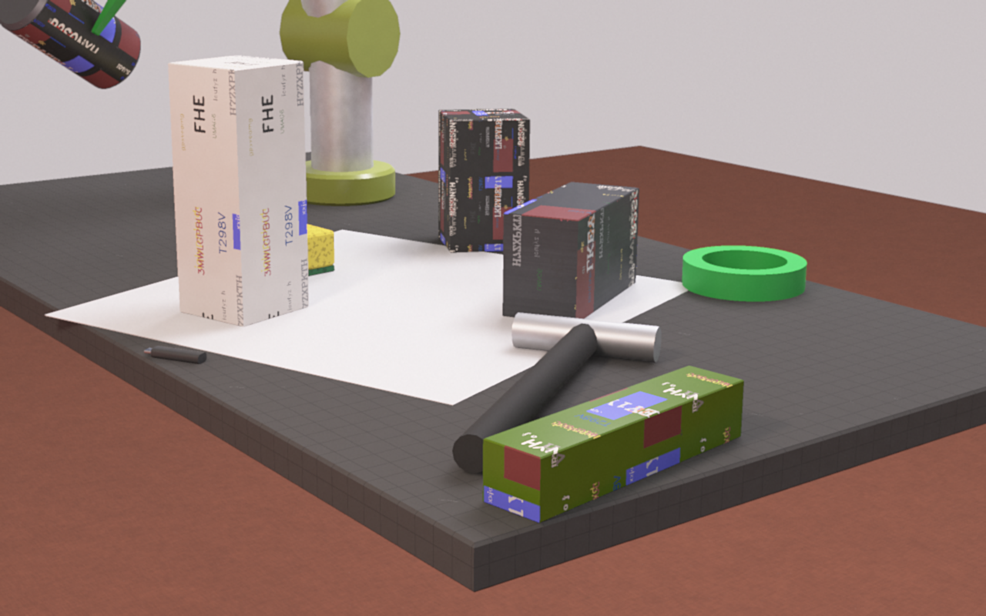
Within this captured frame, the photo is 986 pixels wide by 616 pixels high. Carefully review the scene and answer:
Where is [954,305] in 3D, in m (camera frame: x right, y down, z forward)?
(1.430, -0.008, 4.654)

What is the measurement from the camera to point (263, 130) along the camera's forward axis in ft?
3.885

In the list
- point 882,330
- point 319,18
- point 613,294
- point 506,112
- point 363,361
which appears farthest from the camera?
point 319,18

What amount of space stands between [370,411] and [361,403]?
0.062 ft

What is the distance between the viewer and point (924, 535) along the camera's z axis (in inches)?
116.79

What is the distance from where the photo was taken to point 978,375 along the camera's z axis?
1101 mm

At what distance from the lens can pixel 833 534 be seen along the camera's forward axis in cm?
296.6

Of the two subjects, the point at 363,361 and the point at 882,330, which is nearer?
the point at 363,361

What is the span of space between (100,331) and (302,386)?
0.222m

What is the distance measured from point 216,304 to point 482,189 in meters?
0.335

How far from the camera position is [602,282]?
1266mm

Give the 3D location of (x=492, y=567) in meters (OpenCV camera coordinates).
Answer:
(0.000, 0.141, 0.818)

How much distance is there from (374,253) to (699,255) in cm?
31.7

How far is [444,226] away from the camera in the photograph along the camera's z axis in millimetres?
1484

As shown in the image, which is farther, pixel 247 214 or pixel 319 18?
pixel 319 18

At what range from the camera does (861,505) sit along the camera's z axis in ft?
10.205

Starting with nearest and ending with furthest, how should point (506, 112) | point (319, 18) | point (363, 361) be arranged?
point (363, 361) < point (506, 112) < point (319, 18)

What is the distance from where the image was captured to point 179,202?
1216mm

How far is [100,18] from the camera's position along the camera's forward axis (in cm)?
135.7

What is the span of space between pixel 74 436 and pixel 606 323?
2573 mm

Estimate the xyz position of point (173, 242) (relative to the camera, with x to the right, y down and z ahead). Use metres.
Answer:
(-0.318, -0.066, 1.497)

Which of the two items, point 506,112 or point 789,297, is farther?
point 506,112

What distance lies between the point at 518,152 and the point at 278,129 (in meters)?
0.315
